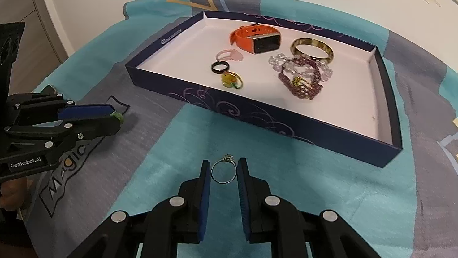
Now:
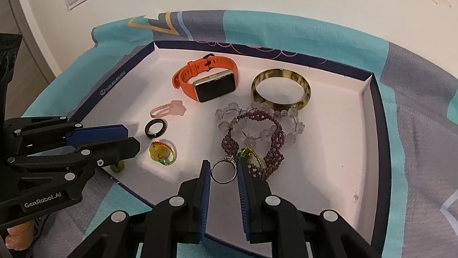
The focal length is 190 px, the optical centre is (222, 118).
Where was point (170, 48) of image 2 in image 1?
[218, 17]
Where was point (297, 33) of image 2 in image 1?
[319, 17]
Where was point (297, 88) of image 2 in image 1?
[323, 52]
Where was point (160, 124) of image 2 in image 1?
[224, 65]
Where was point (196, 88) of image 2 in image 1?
[254, 41]
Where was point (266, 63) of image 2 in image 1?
[300, 34]
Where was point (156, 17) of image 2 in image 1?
out of view
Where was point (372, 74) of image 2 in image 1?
[376, 47]
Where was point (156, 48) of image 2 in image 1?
[204, 17]
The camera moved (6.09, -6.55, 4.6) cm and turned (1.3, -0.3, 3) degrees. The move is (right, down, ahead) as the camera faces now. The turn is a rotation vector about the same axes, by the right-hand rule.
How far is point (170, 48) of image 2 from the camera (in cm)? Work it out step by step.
Same point in image 1: (218, 17)
Lens distortion: too large to triangulate
Estimated depth ≈ 25.5 cm
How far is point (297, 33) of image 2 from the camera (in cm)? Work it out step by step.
Same point in image 1: (319, 17)
Lens distortion: too large to triangulate
Estimated depth ≈ 23.1 cm
